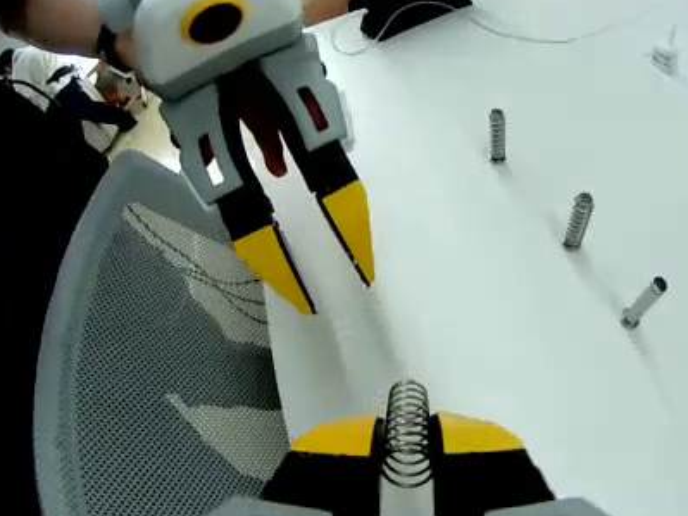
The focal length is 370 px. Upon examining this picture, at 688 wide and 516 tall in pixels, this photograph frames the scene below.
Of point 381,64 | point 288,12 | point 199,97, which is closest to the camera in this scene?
point 288,12

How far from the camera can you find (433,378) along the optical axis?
0.23 meters

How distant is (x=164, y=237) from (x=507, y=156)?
1.090ft

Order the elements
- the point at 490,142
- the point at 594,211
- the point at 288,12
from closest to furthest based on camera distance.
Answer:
the point at 288,12 < the point at 594,211 < the point at 490,142

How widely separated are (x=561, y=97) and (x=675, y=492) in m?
0.41

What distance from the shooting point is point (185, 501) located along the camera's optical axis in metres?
0.20

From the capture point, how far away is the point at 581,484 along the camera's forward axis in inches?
6.22

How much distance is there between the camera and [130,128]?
2880 mm

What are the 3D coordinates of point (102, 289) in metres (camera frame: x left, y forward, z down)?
(0.193, 0.241, 0.025)

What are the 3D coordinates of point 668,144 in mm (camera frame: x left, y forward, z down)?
(-334, 254, -121)

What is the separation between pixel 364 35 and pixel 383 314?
53.4 cm

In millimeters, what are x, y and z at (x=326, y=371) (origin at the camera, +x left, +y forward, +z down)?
(15, 262, 84)

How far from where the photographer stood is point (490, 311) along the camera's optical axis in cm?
24.3

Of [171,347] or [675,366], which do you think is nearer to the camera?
[675,366]

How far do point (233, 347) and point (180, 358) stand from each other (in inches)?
2.26

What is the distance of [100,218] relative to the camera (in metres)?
0.25

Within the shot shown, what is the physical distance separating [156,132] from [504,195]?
2998 millimetres

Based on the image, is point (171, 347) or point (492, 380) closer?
point (492, 380)

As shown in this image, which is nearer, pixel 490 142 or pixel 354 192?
pixel 354 192

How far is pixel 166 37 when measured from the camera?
0.360 feet

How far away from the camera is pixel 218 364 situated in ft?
0.97

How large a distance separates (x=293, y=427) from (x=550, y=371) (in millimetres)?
185

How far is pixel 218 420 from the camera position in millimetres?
266
